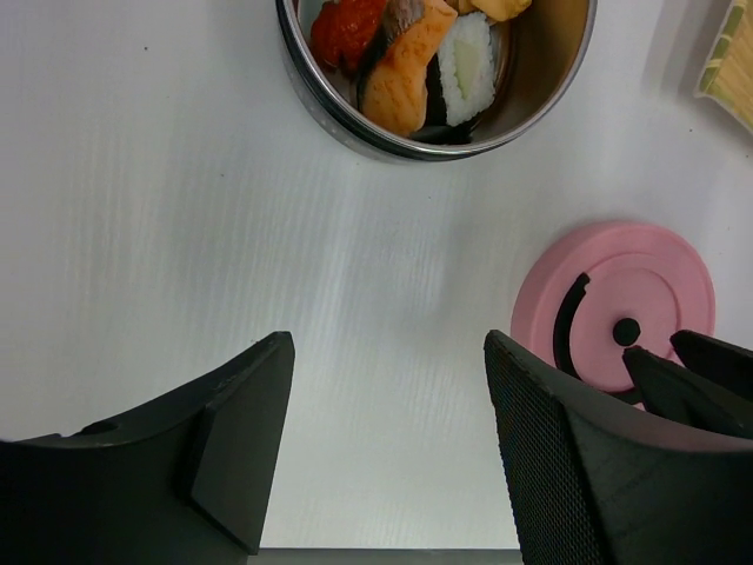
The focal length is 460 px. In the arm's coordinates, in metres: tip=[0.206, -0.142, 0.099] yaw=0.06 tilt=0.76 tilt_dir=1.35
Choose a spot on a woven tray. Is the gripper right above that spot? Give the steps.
Woven tray: at (725, 82)
Where the gripper would land: (343, 296)
Offset right in the image ~ 0.196 m
Offset up in the image ~ 0.105 m
Image right, in the arm's axes = (cos(yaw), sin(yaw)) = (cos(0.06), sin(0.06)) = (0.998, 0.060)
Image up, in the arm's axes = (-sin(yaw), cos(yaw)) = (-0.060, 0.998)
Move = offset right * image right + offset up * image up = 0.196 * (0.998, 0.060) + 0.105 * (-0.060, 0.998) = (0.189, 0.117) m
New position = tip + move = (0.206, -0.142) + (0.189, 0.117) = (0.395, -0.025) m
Length of the move = sqrt(0.189**2 + 0.117**2) = 0.222 m
Lined up (within 0.02 m)? 0.222 >= 0.02, so no
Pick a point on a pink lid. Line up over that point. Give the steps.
Pink lid: at (650, 288)
Where the gripper would land: (343, 296)
Offset right in the image ~ 0.171 m
Offset up in the image ~ -0.002 m
Image right, in the arm's axes = (cos(yaw), sin(yaw)) = (cos(0.06), sin(0.06)) = (0.998, 0.060)
Image up, in the arm's axes = (-sin(yaw), cos(yaw)) = (-0.060, 0.998)
Move = offset right * image right + offset up * image up = 0.171 * (0.998, 0.060) + (-0.002) * (-0.060, 0.998) = (0.171, 0.008) m
New position = tip + move = (0.206, -0.142) + (0.171, 0.008) = (0.377, -0.134) m
Length of the move = sqrt(0.171**2 + 0.008**2) = 0.171 m
Already lined up (within 0.02 m)? 0.171 >= 0.02, so no
